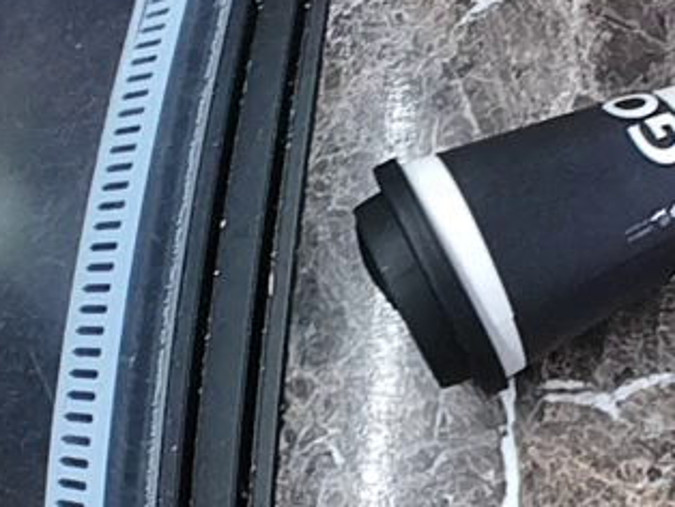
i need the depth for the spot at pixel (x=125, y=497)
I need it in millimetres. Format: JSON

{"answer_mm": 322}

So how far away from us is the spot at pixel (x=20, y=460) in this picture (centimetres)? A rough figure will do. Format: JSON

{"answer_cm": 35}

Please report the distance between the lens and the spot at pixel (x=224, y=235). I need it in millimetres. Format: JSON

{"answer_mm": 346}

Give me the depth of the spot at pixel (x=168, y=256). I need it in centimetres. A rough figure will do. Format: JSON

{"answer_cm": 35}

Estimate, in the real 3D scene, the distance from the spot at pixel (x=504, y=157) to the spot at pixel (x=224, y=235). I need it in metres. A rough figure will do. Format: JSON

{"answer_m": 0.16}

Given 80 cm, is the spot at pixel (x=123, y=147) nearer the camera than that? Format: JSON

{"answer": true}

